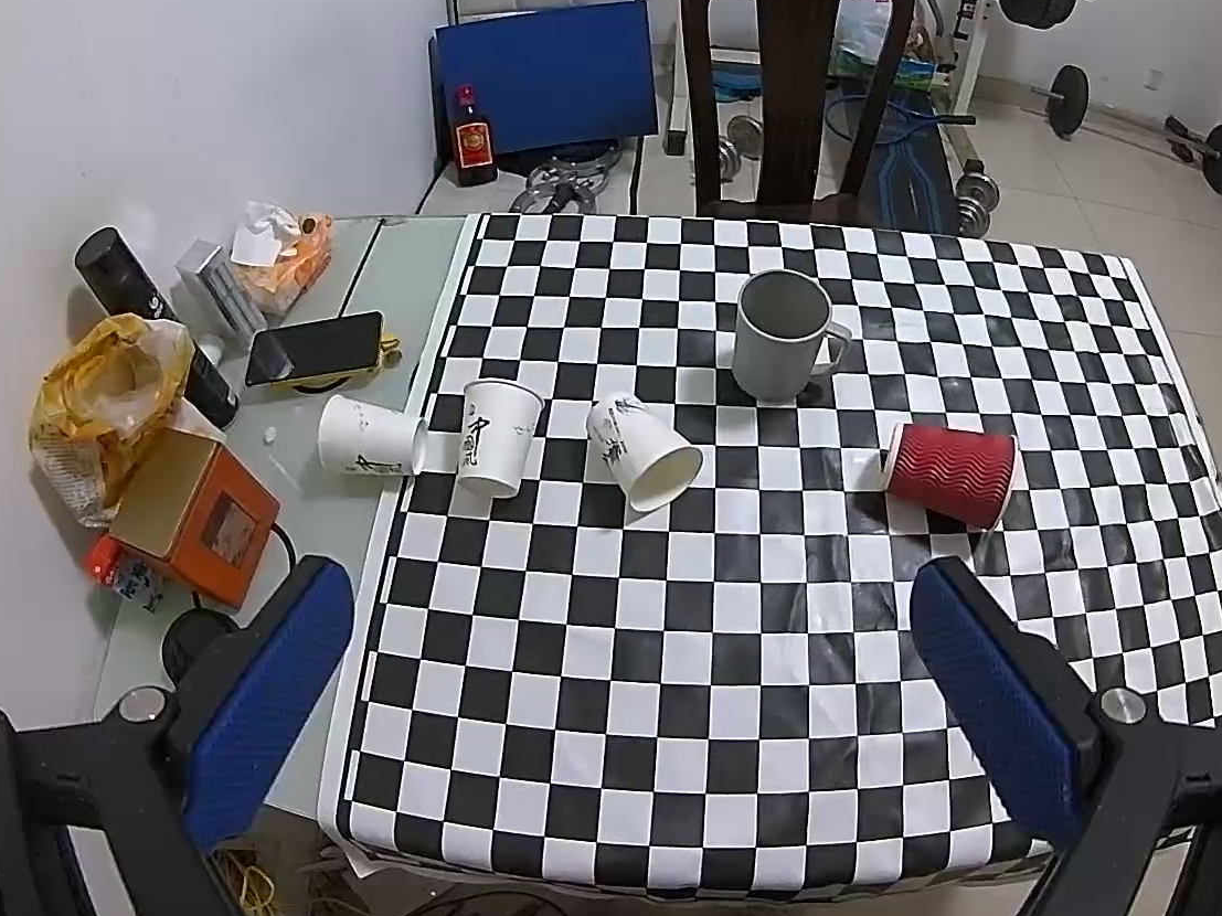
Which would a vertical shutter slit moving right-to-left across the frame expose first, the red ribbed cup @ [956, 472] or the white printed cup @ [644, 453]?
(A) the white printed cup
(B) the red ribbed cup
B
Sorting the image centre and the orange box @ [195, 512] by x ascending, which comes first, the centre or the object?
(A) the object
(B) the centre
A
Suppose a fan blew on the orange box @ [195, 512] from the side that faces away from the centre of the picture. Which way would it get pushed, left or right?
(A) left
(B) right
B
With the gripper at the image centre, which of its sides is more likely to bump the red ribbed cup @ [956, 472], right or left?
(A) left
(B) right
B
